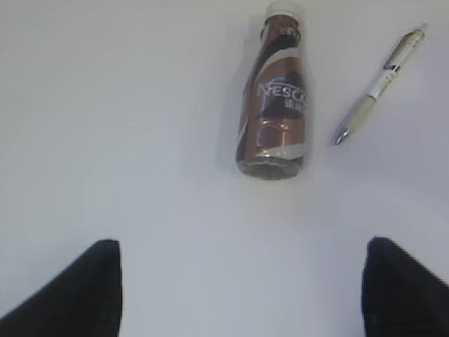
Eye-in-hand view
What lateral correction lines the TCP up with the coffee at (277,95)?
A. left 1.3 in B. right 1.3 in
B. right 1.3 in
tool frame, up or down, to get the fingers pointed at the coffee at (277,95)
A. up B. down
B. down
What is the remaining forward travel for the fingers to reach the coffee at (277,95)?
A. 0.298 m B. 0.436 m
A. 0.298 m
